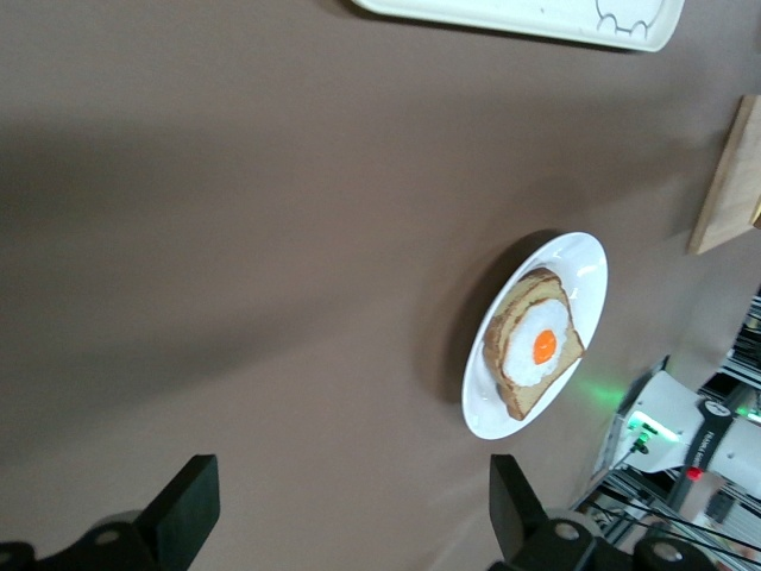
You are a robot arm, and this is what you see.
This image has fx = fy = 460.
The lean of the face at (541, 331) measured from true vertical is 66 deg.
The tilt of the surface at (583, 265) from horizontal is 27 deg.
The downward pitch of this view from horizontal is 44 deg.
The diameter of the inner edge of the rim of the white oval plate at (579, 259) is 8.1 inches.
